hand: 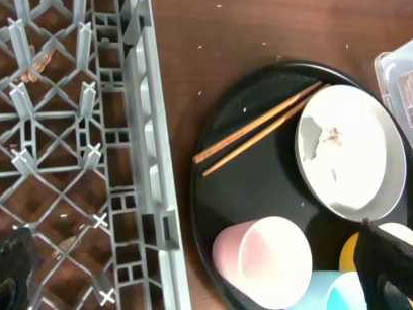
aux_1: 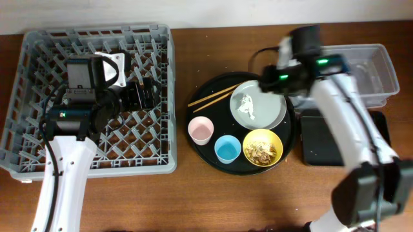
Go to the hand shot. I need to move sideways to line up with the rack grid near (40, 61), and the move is 0.162 meters to the left.
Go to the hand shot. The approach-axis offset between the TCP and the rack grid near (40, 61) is 0.260 meters.
